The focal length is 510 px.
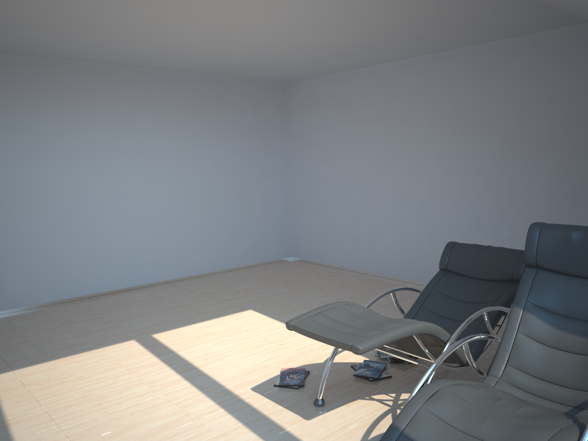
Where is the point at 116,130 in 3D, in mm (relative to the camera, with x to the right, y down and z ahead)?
(-2290, -1165, 6562)

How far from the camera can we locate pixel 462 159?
20.0ft

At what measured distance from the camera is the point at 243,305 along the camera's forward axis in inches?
235

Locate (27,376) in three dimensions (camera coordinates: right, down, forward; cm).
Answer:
(-215, 126, 410)

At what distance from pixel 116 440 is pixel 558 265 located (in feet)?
9.43

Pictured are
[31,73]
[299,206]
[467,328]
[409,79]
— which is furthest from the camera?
[299,206]

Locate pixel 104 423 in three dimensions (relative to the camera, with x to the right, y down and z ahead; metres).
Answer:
(-1.24, 1.33, 3.33)

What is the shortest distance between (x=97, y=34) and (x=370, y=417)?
423 centimetres

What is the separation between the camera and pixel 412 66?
6505 millimetres

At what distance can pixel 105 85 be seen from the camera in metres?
6.44

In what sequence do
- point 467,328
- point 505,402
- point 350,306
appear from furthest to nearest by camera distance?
point 467,328 > point 350,306 > point 505,402

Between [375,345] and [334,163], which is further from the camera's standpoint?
[334,163]

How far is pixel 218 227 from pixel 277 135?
1.84m

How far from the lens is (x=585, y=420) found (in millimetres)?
2350

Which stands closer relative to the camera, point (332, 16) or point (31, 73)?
point (332, 16)

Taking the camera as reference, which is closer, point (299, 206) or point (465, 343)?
point (465, 343)

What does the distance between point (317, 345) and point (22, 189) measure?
389 centimetres

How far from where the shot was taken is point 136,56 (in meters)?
6.00

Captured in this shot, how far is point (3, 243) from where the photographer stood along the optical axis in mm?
5806

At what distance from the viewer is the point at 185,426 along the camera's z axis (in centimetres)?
326

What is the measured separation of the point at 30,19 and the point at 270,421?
386 centimetres

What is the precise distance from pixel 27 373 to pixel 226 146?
14.4 ft

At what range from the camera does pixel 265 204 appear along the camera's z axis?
8249 millimetres
